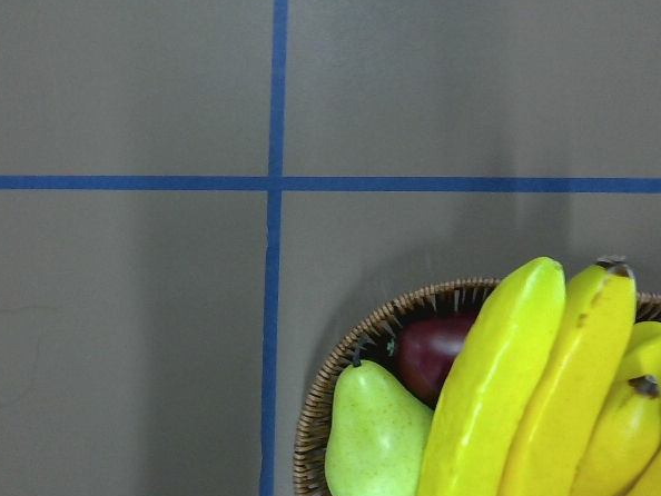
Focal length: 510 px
The surface at (284, 348) and the surface at (620, 472) sit about 21 centimetres from each other.
In camera coordinates, the surface at (426, 19) has a depth of 36 centimetres.
The direct distance between the surface at (362, 164) and the surface at (22, 358) works out to 28 centimetres.
